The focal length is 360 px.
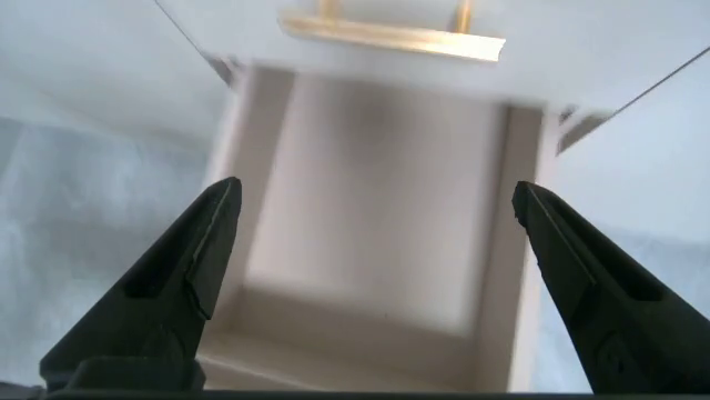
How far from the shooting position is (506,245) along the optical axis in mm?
426

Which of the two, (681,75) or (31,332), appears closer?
(681,75)

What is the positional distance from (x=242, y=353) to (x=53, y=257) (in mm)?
845

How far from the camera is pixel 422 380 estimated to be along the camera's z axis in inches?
18.53

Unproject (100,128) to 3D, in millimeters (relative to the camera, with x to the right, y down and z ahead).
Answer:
(-539, -150, 771)

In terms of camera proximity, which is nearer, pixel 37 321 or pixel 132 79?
pixel 132 79

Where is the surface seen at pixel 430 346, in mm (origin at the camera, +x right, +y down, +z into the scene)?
(104, 196, 481)

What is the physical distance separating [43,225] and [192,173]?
0.437m

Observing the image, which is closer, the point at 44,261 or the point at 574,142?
the point at 574,142

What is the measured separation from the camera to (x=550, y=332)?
2.601 feet

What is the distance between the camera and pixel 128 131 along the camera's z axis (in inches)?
29.59

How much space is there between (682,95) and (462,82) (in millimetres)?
183

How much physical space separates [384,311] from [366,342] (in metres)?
0.048

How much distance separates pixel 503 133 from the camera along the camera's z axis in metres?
0.523

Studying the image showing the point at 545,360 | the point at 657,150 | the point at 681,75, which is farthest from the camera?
the point at 545,360

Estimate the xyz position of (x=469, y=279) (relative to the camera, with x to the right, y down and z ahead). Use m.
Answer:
(0.160, 0.111, 0.495)

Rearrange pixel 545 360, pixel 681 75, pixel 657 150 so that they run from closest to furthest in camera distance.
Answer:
1. pixel 681 75
2. pixel 657 150
3. pixel 545 360

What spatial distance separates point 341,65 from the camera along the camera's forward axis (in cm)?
35.7

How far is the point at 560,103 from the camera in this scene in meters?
0.355

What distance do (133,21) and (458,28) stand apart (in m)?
0.305

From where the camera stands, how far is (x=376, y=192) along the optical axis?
1.745ft

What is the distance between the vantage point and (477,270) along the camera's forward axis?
0.498 m

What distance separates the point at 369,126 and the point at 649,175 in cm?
38.7
